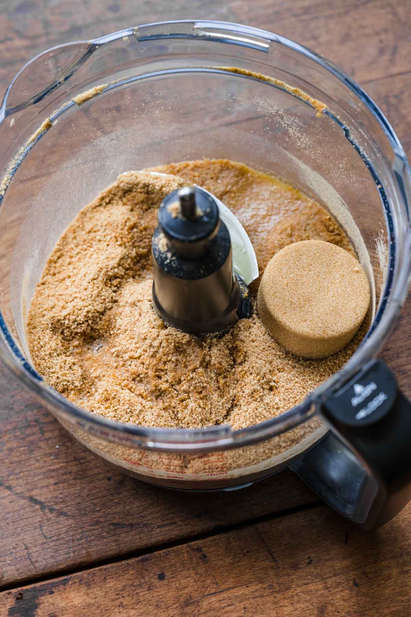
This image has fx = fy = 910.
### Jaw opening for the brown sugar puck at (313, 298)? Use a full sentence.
The real width of the brown sugar puck at (313, 298) is roughly 5.7 centimetres.

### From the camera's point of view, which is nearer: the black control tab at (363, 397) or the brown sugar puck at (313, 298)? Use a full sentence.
Between the black control tab at (363, 397) and the brown sugar puck at (313, 298), the one closer to the camera is the black control tab.

